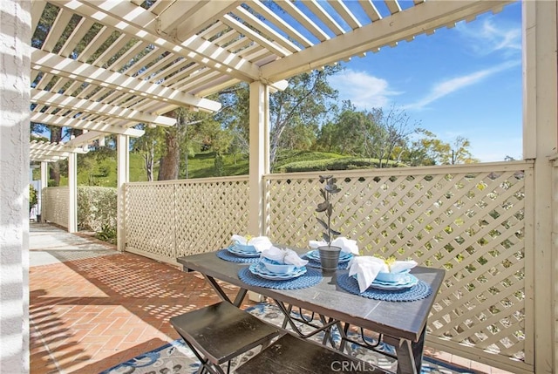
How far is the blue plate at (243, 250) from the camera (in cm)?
200.6
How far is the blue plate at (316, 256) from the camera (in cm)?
193.5
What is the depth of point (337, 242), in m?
1.921
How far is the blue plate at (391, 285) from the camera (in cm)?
138.6
